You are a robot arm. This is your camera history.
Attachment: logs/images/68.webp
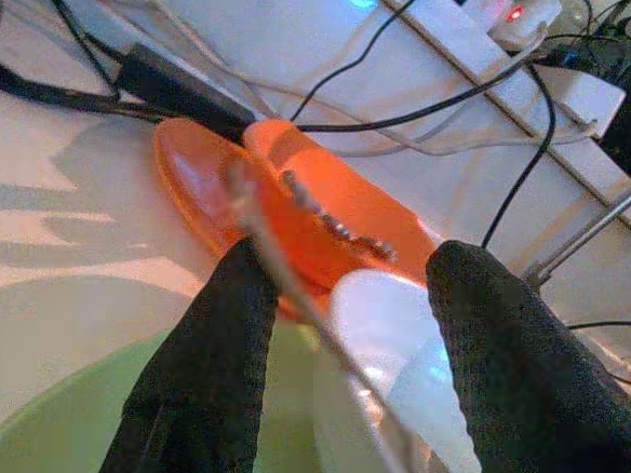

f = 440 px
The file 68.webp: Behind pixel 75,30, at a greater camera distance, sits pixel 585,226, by 17.2 centimeters.
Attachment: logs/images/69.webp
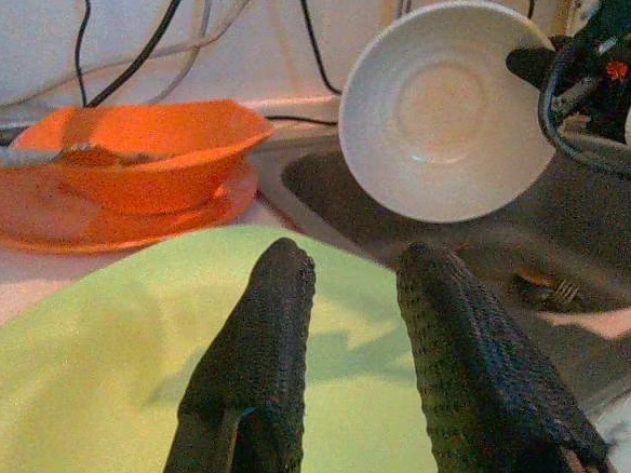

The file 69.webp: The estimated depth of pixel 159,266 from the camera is 25.7 centimeters.
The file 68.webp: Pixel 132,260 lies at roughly 22.6 centimeters from the camera.
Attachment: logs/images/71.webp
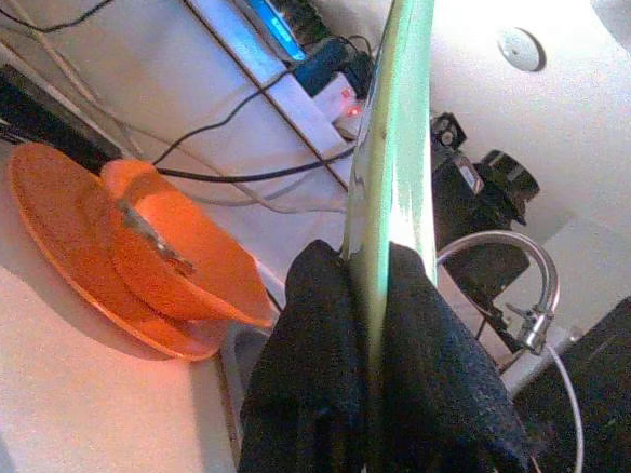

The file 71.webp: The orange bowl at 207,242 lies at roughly 46.4 centimeters from the camera.
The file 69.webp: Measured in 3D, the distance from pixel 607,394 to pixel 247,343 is 19.9 centimeters.
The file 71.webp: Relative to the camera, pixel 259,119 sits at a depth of 54.3 centimeters.
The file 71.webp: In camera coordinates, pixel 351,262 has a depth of 8.2 centimeters.
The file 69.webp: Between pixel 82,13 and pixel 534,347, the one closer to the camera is pixel 534,347.
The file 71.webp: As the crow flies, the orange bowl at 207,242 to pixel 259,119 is 17.8 centimeters.
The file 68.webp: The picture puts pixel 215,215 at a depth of 27.8 centimeters.
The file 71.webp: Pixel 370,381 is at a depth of 6.9 centimeters.
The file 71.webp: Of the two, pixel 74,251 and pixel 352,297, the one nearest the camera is pixel 352,297.
